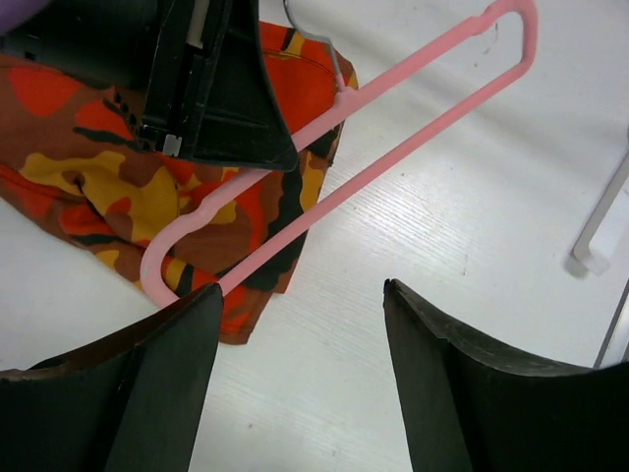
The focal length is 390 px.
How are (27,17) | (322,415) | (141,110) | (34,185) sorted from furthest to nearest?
(322,415) > (34,185) > (141,110) > (27,17)

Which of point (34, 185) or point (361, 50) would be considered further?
point (361, 50)

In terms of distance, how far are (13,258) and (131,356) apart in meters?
0.380

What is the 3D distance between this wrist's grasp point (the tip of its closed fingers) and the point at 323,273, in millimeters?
251

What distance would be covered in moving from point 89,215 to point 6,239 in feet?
0.317

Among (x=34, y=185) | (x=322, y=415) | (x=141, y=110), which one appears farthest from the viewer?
(x=322, y=415)

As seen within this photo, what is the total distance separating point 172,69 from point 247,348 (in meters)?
0.290

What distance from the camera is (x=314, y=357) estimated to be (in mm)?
392

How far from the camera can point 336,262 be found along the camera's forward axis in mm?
401

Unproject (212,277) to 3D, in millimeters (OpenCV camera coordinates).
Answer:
(-97, 37, 365)

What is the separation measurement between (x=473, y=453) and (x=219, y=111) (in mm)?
178

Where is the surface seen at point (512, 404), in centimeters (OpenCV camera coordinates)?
(2.6, 2.2, 5.2)

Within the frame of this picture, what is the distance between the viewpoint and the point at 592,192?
439 mm

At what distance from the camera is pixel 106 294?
37.2 centimetres

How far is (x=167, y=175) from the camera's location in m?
0.356

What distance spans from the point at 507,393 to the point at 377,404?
375mm

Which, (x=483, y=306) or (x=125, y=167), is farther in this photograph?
(x=483, y=306)

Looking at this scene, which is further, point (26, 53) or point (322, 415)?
point (322, 415)

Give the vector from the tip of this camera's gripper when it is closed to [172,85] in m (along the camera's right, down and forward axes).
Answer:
(-0.054, -0.082, 0.009)

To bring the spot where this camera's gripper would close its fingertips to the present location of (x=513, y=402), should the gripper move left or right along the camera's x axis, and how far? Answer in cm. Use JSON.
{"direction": "right", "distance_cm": 3.2}

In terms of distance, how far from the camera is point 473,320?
41.3 centimetres

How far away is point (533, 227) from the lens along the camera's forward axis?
0.428 meters

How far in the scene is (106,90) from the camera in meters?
0.357

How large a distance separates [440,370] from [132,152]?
1.128ft

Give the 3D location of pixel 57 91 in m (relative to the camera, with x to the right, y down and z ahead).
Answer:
(-0.232, -0.131, 0.343)

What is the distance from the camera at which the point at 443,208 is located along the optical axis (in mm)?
418

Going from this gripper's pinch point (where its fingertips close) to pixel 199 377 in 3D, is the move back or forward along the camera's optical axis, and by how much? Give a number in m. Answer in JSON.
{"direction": "back", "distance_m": 0.030}
